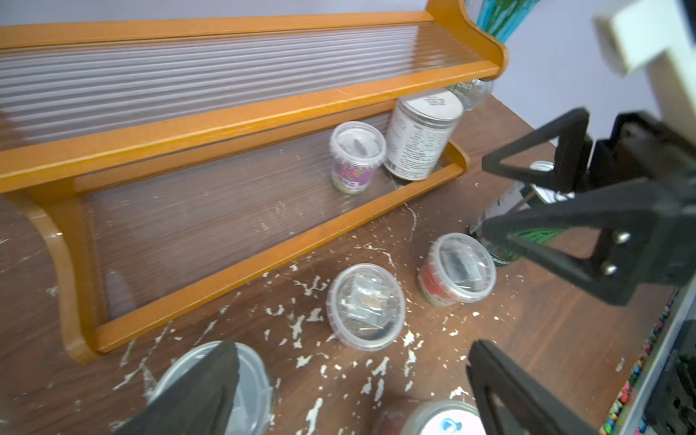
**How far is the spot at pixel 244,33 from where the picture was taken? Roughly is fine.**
Estimated at 0.24 m.

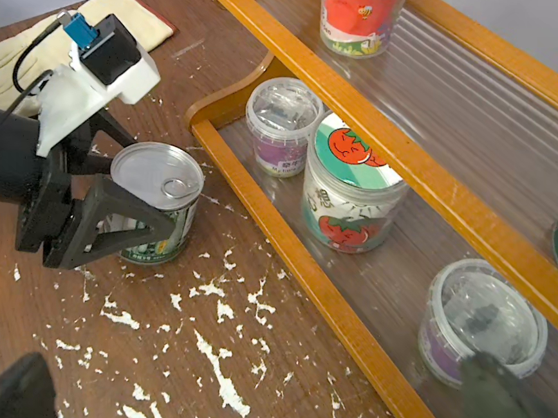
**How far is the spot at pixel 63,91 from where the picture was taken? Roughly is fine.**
Estimated at 0.27 m.

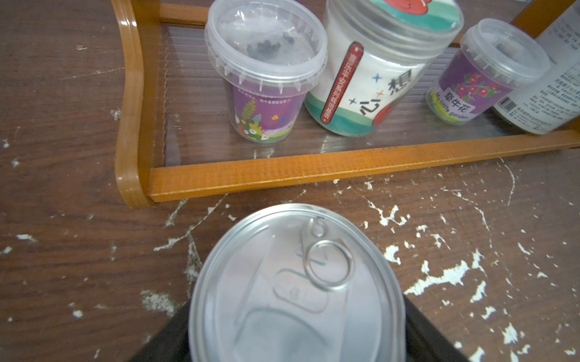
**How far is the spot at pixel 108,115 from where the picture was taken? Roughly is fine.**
Estimated at 0.16 m.

